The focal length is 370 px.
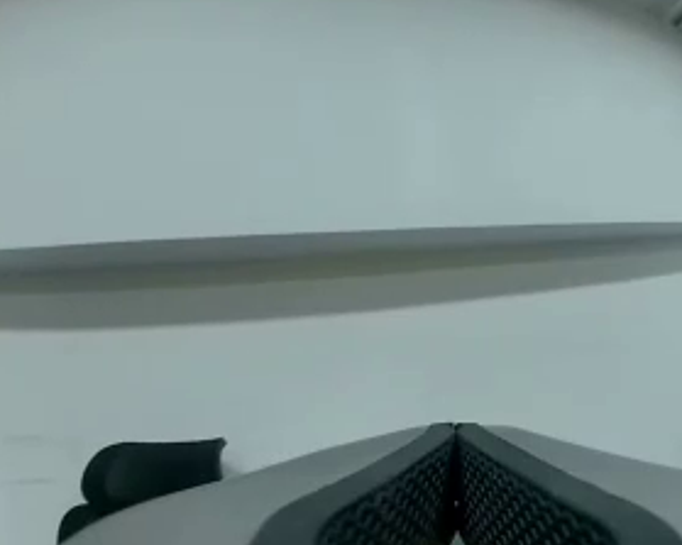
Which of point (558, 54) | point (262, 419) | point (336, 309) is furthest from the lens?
point (558, 54)

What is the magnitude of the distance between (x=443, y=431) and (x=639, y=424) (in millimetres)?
1267

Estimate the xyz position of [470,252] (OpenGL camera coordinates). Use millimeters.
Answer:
(384, 56, -1057)

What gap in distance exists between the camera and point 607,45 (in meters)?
1.302

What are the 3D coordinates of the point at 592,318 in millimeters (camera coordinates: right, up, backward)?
(795, -169, -999)

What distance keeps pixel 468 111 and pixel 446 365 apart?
2.543 feet

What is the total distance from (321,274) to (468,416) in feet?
1.772

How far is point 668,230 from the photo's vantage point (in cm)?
103.4

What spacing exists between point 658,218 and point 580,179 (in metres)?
0.357

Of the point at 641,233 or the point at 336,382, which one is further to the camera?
the point at 641,233

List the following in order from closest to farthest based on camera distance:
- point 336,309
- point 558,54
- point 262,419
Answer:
point 262,419
point 336,309
point 558,54

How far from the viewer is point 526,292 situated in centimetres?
102.1

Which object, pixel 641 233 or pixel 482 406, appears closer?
pixel 482 406

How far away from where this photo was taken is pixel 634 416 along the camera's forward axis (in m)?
0.891

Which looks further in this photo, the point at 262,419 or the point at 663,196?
the point at 663,196

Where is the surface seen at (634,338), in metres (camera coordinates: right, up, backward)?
(0.966, -0.252, -0.979)

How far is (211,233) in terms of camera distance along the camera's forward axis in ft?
2.808

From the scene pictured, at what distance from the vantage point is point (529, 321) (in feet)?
3.251

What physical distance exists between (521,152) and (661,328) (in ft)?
2.758

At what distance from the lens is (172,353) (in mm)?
934

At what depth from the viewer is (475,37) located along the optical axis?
1181mm

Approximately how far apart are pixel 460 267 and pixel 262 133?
66.5 cm

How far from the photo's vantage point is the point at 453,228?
902 mm
